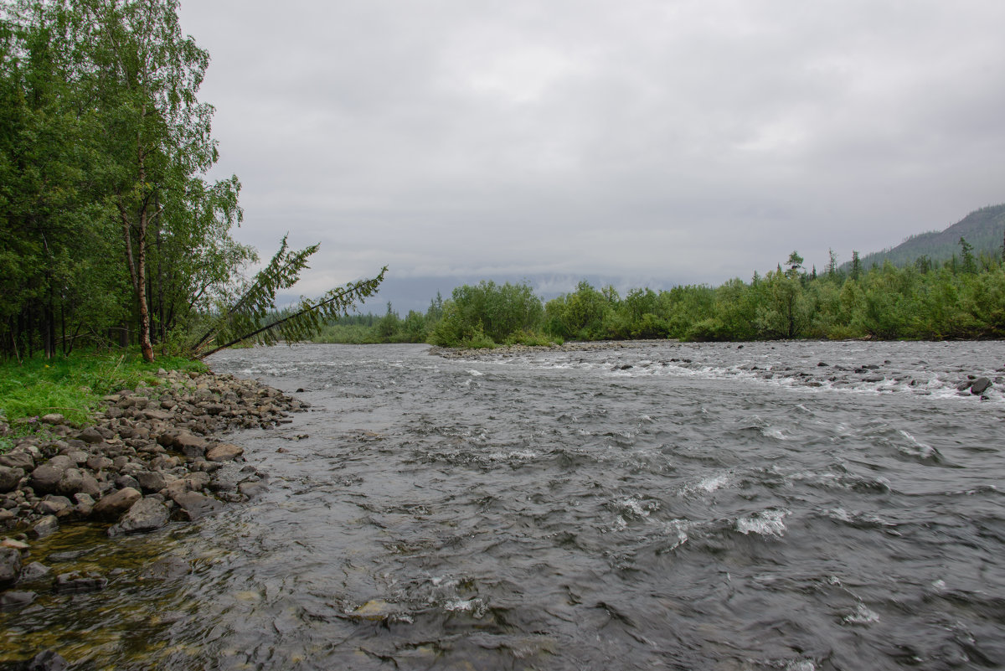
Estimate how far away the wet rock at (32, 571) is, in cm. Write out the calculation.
Edges: (19, 577), (50, 568)
True size ≈ 35.4 cm
Size in the image = √((50 − 19)² + (577 − 568)²) = 32 px
Focal length ≈ 470 px
Distance from the camera = focal length × true size ÷ size in the image = 470 × 35.4 ÷ 32 = 519.9 cm
